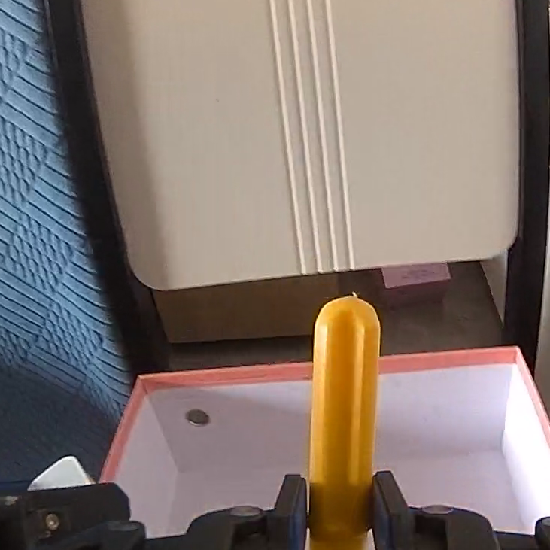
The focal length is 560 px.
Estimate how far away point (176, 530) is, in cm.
44.5
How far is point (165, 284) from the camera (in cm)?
41.3
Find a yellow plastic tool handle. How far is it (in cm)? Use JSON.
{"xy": [341, 460], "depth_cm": 12.0}
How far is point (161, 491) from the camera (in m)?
0.443
